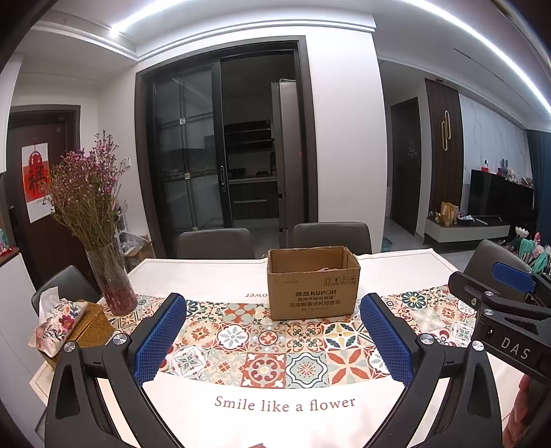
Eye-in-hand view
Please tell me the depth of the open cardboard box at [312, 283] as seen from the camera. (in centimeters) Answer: 49.7 cm.
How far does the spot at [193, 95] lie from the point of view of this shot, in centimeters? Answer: 144.9 cm.
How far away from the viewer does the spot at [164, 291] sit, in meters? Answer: 0.692 m.
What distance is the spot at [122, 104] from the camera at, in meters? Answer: 1.358 m.
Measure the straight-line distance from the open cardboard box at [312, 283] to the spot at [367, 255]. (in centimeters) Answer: 47.1 cm.
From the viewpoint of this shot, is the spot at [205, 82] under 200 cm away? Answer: Yes.
